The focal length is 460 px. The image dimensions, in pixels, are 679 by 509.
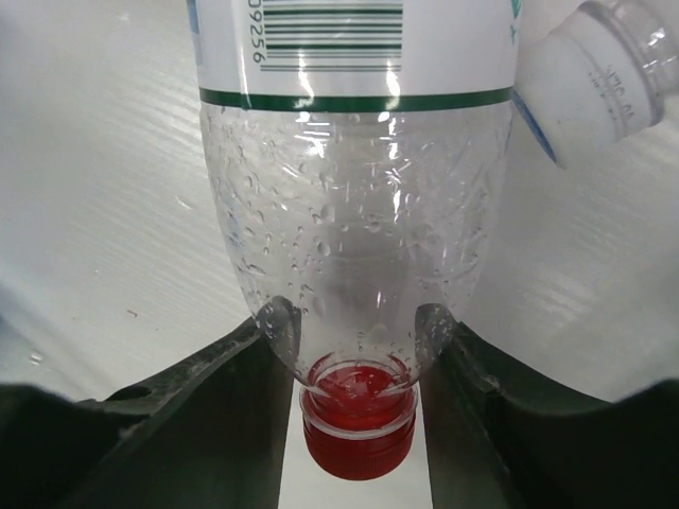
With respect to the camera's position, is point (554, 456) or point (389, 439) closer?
point (554, 456)

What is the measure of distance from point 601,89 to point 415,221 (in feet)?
0.175

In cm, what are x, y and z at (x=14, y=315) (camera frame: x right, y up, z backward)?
(-14.0, -2.6, -20.4)

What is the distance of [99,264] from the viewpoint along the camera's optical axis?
0.611 feet

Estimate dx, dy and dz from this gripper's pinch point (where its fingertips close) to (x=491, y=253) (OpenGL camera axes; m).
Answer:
(0.047, 0.018, -0.007)

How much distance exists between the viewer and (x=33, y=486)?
0.125 feet

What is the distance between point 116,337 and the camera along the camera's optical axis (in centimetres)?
19.9

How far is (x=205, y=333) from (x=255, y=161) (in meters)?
0.129

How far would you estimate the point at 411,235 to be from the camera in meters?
0.082

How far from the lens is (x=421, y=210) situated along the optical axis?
0.080m

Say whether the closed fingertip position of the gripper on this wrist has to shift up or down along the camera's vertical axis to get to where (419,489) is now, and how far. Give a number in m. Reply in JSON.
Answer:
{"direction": "down", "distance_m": 0.088}

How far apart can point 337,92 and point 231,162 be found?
23mm

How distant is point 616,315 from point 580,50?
0.102 metres

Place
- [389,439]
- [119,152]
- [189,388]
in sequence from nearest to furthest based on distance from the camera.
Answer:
[189,388] → [389,439] → [119,152]

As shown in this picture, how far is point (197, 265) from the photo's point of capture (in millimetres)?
179

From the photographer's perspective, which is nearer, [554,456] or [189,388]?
[554,456]

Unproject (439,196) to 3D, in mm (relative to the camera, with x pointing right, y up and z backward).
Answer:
(18, 10, -80)

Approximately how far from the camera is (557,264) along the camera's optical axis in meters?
0.154

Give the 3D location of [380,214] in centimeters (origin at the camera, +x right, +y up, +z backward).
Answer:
(0.7, 0.7, -7.9)

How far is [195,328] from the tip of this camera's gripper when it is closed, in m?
0.077

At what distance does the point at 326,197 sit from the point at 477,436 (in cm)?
4.6

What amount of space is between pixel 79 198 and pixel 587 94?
17.2 cm

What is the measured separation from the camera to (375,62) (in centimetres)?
6.7

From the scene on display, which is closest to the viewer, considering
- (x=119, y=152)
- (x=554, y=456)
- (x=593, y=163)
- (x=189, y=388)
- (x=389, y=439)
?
(x=554, y=456)

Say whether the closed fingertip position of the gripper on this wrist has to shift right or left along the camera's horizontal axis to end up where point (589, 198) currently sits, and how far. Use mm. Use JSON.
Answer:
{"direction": "right", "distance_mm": 75}

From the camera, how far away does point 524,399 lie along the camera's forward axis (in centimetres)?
6.9

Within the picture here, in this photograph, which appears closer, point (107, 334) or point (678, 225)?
point (678, 225)
